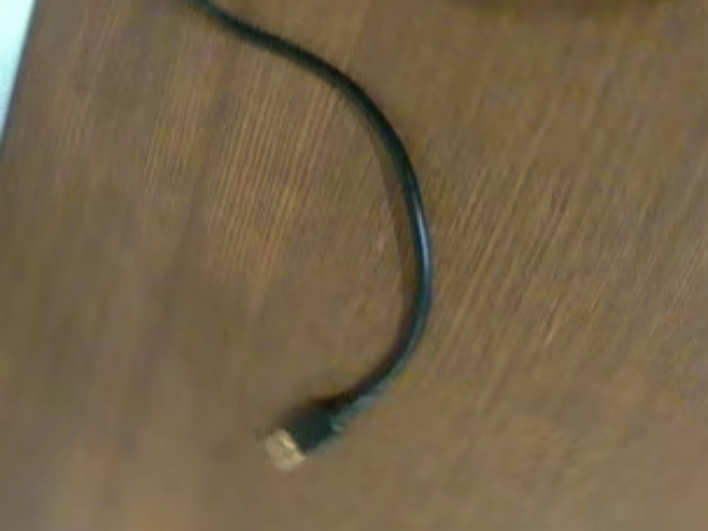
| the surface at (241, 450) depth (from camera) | 0.318 meters. |
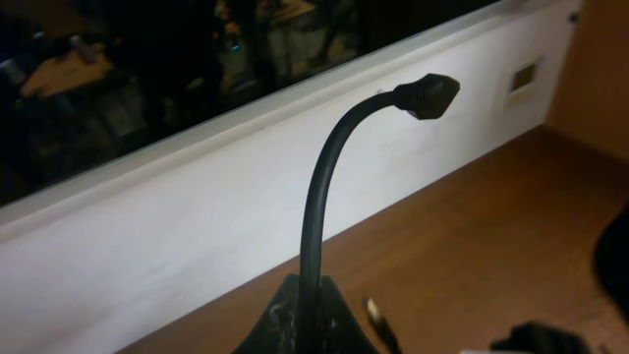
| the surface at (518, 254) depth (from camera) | 0.675 meters. |
